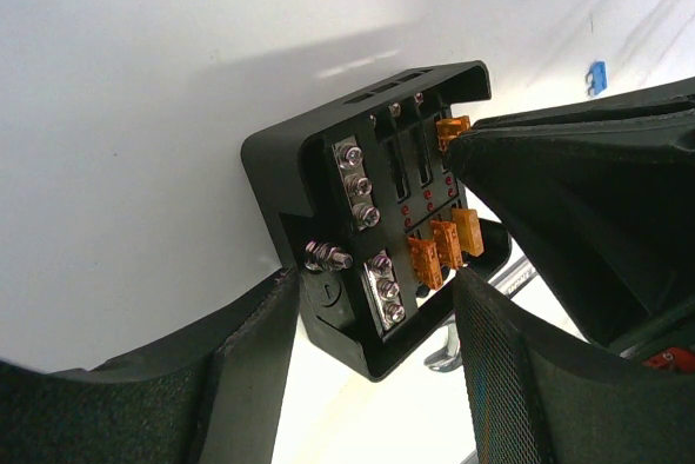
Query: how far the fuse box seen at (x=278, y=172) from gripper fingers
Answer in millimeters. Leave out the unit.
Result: 42
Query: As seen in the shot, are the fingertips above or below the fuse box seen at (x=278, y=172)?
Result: below
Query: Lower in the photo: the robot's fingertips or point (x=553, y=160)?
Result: the robot's fingertips
